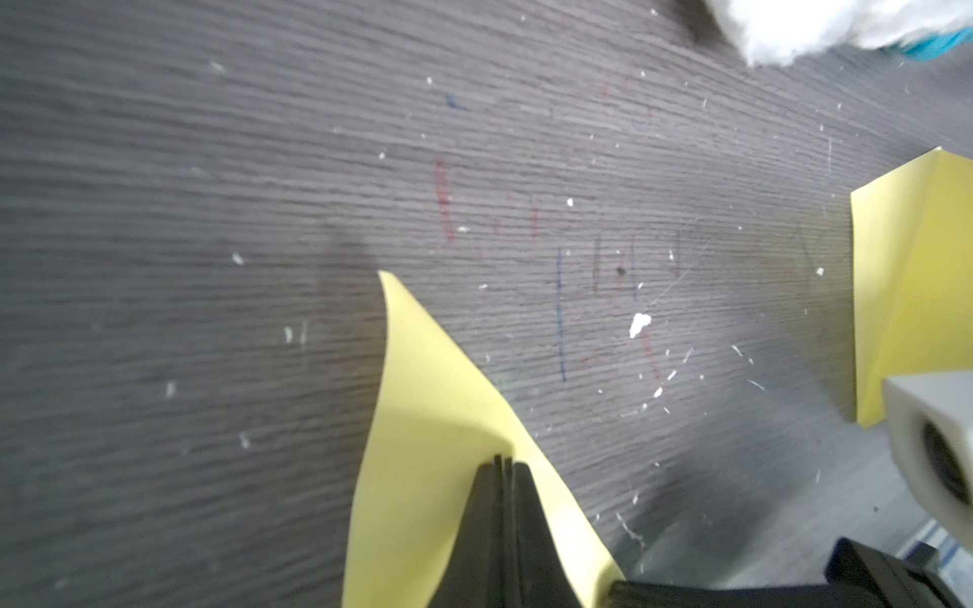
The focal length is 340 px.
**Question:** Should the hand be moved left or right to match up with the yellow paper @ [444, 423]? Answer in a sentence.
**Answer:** The yellow paper @ [444, 423] is positioned to the gripper's left.

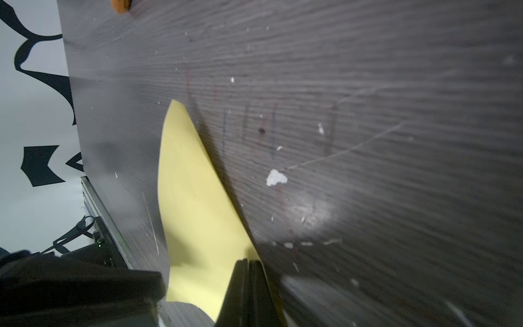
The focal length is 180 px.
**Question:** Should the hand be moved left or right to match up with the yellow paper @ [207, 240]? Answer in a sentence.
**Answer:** The yellow paper @ [207, 240] is positioned to the gripper's left.

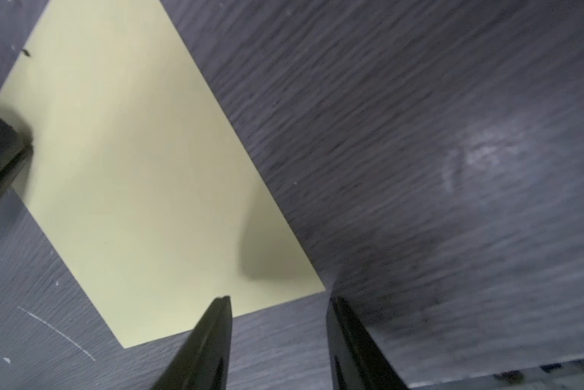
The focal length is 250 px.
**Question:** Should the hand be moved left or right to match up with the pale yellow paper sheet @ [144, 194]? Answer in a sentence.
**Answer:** The pale yellow paper sheet @ [144, 194] is positioned to the gripper's left.

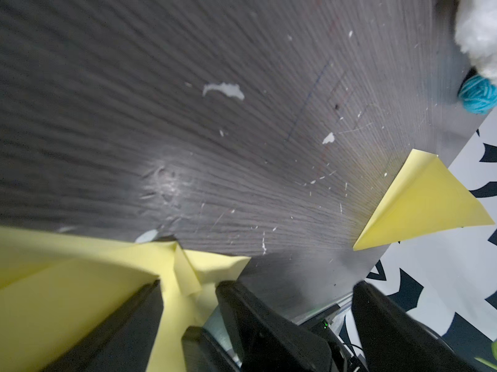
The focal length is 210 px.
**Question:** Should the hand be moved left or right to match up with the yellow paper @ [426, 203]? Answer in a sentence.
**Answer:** The yellow paper @ [426, 203] is positioned to the gripper's right.

